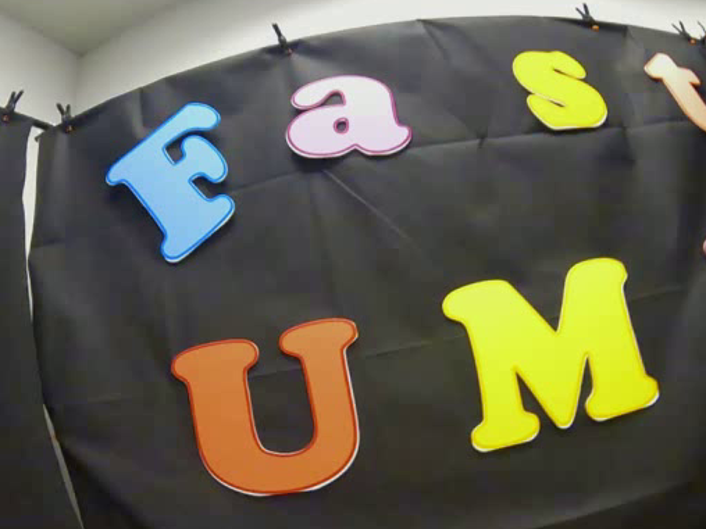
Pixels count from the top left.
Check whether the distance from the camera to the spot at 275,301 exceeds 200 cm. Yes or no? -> no
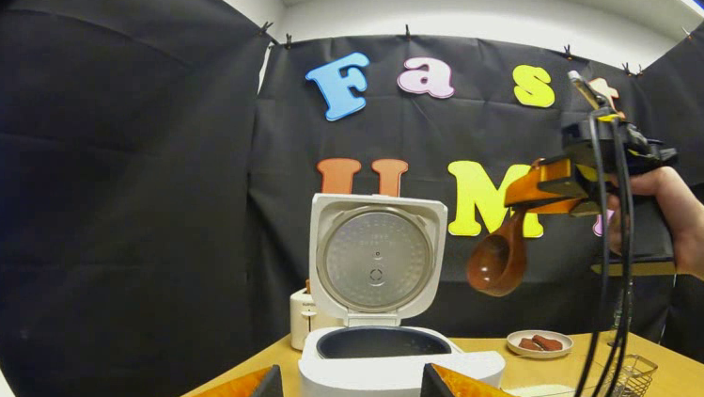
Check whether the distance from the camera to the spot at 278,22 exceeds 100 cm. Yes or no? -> yes
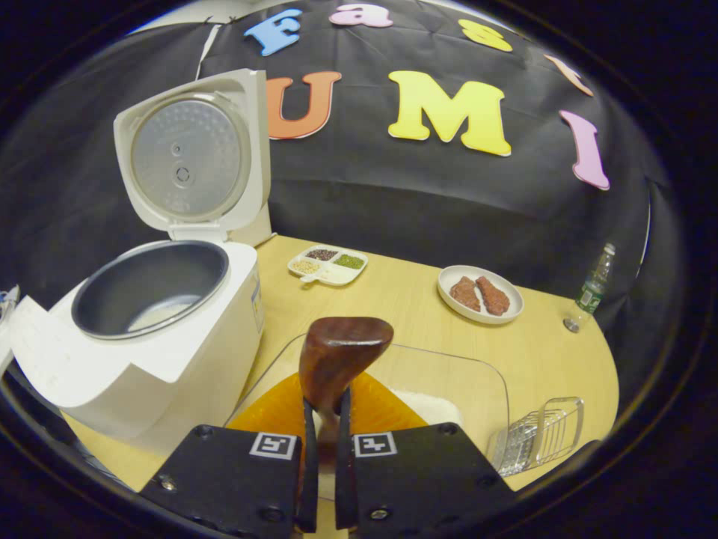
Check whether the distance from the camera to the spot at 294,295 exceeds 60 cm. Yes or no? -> no
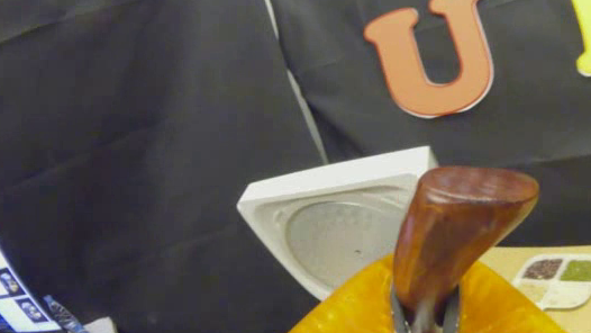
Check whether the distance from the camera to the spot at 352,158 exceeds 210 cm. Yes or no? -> no
